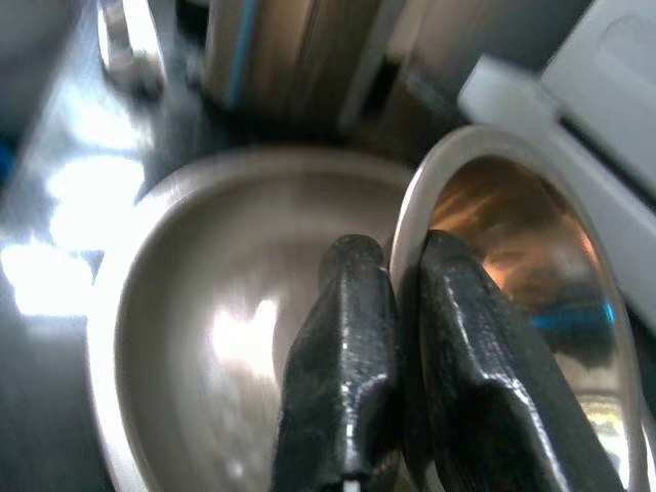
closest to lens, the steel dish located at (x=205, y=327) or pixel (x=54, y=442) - pixel (x=54, y=442)
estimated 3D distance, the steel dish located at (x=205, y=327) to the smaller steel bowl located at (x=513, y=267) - 11.8 cm
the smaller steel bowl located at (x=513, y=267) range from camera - 15.6 cm
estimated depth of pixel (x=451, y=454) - 6.3 cm
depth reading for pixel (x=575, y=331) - 15.3 cm
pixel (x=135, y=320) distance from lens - 12.9 cm
